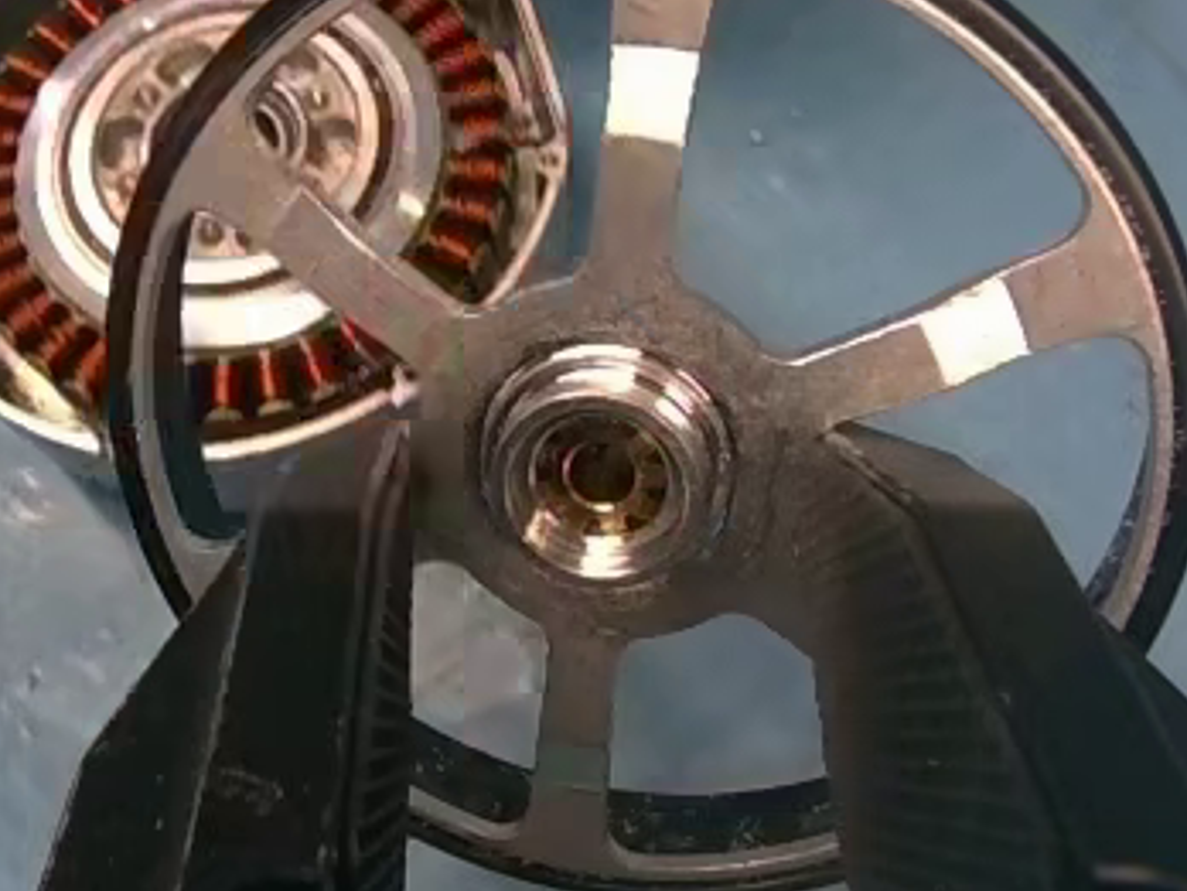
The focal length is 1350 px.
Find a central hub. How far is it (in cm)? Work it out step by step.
Pixel: (605, 445)
Endpoints: (482, 462), (728, 462)
Span in pixels = 728 − 482 = 246 px
Real span ≈ 1.8 cm
Distance = focal length × real span / span in pixels = 1350 × 1.8 / 246 = 9.9 cm
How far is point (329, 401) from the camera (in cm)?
17.1
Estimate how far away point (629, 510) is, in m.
0.099
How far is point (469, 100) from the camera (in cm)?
19.1
